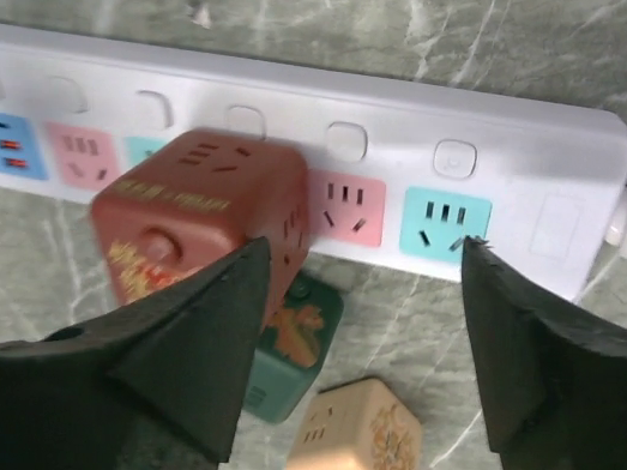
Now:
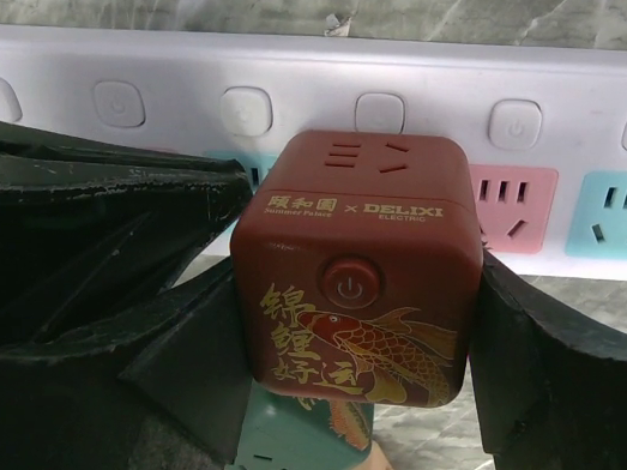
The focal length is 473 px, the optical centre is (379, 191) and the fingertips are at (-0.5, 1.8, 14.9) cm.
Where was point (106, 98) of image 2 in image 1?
[58, 90]
